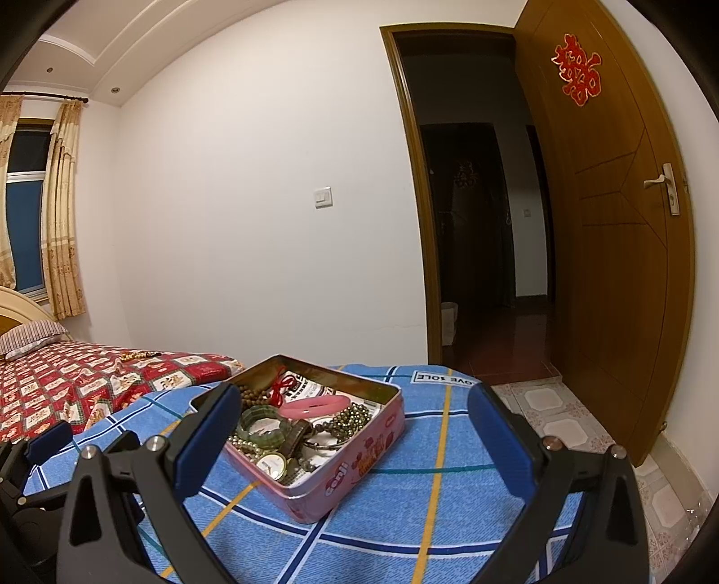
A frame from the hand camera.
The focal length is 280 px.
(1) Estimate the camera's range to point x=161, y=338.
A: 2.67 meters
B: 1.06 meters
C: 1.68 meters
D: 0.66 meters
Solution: C
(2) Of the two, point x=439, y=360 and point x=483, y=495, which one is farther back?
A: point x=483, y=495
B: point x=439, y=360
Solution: B
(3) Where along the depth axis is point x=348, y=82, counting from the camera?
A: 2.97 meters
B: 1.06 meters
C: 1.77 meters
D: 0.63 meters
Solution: B
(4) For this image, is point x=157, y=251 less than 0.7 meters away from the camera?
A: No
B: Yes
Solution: A
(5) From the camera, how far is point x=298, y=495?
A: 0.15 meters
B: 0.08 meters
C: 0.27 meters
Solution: A
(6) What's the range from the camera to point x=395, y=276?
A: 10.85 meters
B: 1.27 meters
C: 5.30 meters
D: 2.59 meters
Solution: B
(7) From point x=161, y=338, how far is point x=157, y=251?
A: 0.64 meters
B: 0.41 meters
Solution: A
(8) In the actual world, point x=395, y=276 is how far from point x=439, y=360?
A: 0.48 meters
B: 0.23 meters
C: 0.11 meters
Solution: A
